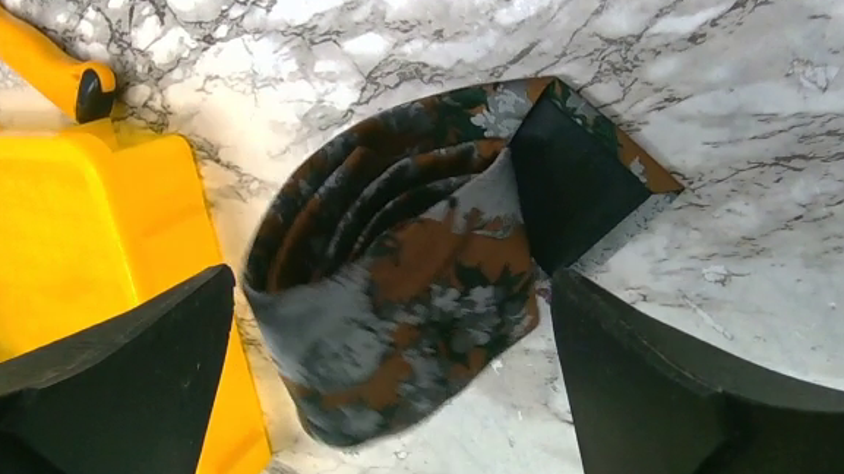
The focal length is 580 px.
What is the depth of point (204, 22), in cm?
26.4
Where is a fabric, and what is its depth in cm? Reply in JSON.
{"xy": [391, 277], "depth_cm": 16.6}
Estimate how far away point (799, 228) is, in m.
0.174
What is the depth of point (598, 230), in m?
0.198
